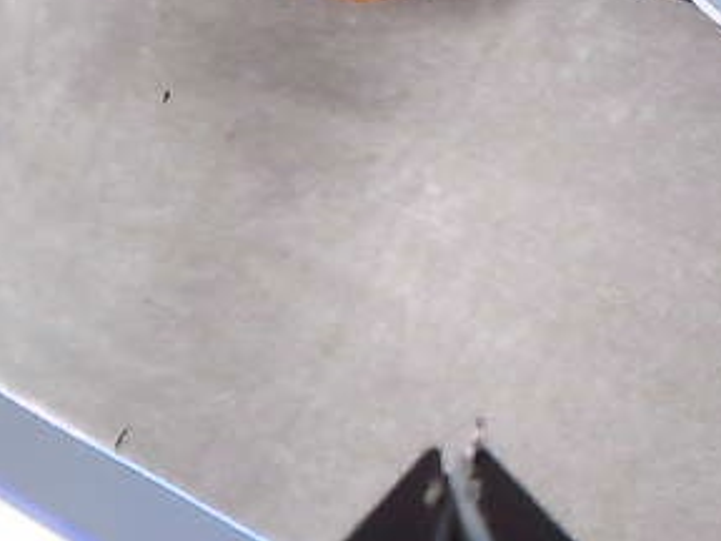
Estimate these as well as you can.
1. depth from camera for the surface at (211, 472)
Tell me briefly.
47 cm or so.
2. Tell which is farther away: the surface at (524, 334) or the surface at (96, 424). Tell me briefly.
The more distant is the surface at (96, 424).
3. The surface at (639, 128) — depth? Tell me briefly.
It's 43 cm away.
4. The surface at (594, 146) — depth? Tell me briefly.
44 cm or so.
